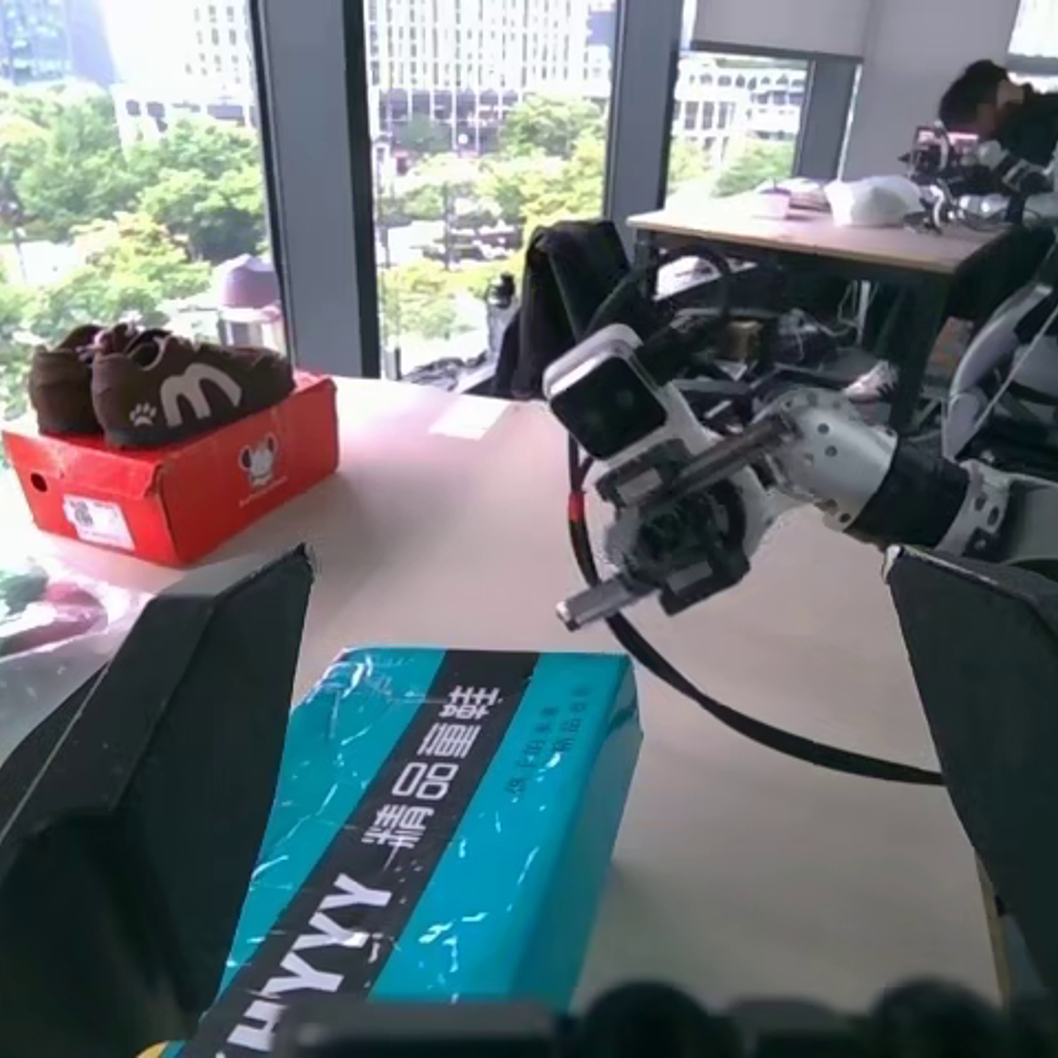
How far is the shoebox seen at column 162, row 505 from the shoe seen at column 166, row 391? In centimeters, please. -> ~7 cm.
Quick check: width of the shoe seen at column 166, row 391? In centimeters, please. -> ~6 cm.
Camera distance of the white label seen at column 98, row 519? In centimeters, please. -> ~53 cm.
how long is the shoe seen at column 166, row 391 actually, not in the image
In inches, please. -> ~4 in.
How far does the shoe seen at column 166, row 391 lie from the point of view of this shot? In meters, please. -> ~0.51 m.
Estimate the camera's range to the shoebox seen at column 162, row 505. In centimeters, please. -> ~51 cm.
